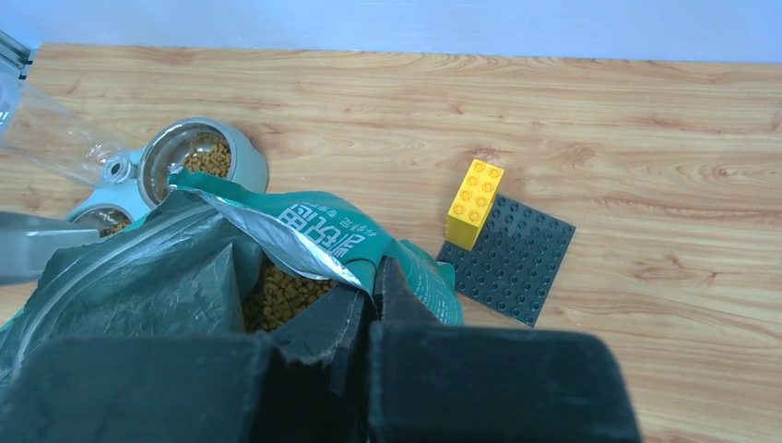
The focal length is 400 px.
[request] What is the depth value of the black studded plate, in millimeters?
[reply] 452 millimeters
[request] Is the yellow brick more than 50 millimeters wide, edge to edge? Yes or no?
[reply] No
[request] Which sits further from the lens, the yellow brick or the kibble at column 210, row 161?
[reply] The kibble
